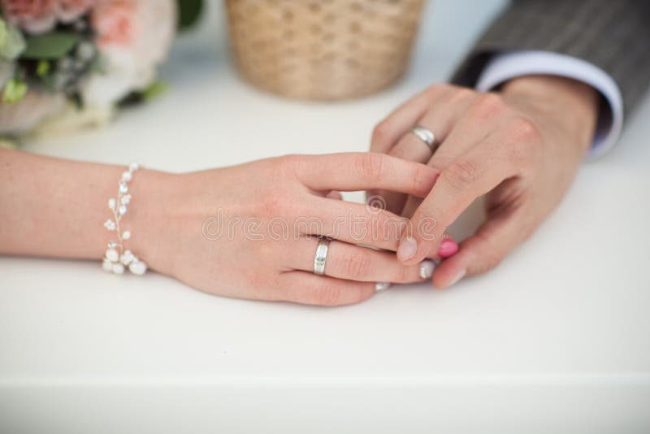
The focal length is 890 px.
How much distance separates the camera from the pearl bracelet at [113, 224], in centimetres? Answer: It's roughly 50.2 centimetres from the lens.
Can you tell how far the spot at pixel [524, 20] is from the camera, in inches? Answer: Depth: 24.3 inches.
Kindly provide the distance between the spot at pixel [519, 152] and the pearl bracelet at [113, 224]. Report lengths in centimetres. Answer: I get 23.1 centimetres.
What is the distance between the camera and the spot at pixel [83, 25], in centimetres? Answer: Estimated at 60.5 centimetres.
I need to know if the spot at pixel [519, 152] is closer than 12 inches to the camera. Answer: no
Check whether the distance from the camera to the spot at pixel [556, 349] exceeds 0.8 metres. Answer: no
